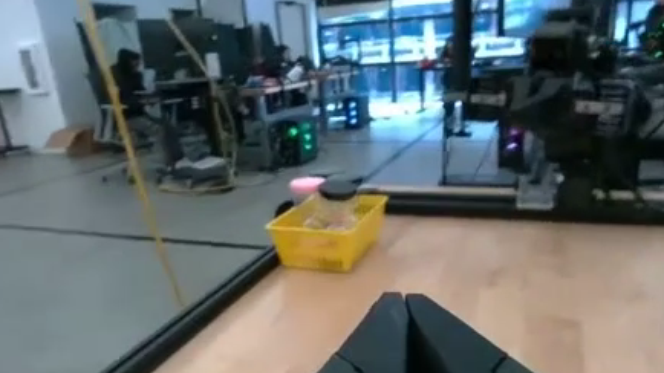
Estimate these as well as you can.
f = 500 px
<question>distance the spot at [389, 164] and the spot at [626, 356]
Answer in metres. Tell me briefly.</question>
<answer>Close to 3.81 m.</answer>
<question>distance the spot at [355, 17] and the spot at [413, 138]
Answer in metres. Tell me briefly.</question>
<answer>Close to 1.51 m.</answer>
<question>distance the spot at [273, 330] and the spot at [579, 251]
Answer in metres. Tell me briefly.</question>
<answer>Close to 0.38 m.</answer>
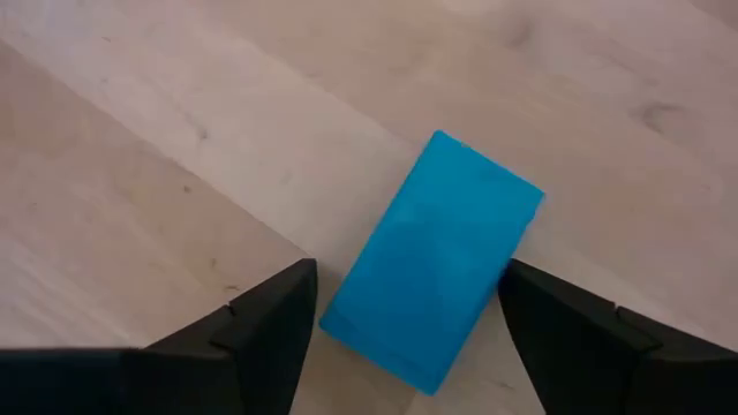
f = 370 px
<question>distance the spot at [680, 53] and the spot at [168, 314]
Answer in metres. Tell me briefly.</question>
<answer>Close to 0.18 m.</answer>
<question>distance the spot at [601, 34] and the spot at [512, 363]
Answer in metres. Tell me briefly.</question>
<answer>Close to 0.11 m.</answer>
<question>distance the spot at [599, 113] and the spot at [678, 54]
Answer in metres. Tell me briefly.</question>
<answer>Close to 0.03 m.</answer>
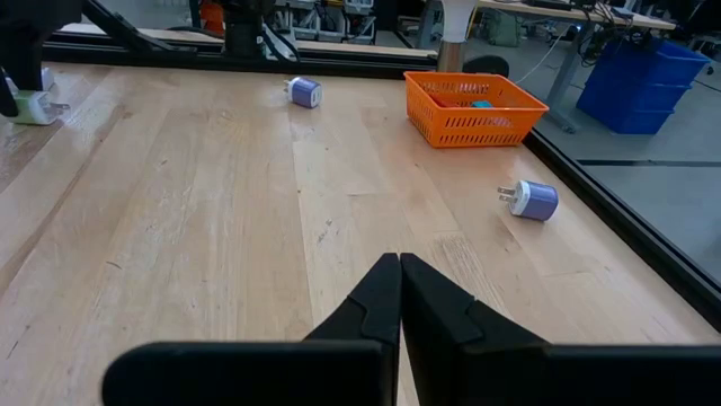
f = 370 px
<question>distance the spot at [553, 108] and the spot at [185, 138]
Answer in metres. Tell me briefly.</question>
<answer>Close to 2.92 m.</answer>
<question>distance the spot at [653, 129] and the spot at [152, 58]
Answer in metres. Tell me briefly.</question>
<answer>Close to 3.31 m.</answer>
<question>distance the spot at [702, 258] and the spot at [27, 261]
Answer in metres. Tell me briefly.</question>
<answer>Close to 2.25 m.</answer>
